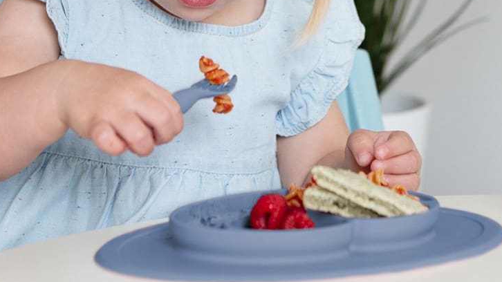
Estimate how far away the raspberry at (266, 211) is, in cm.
69.8
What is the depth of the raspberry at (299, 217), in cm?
66.7
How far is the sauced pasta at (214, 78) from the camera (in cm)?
86.5
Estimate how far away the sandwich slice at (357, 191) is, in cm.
67.9
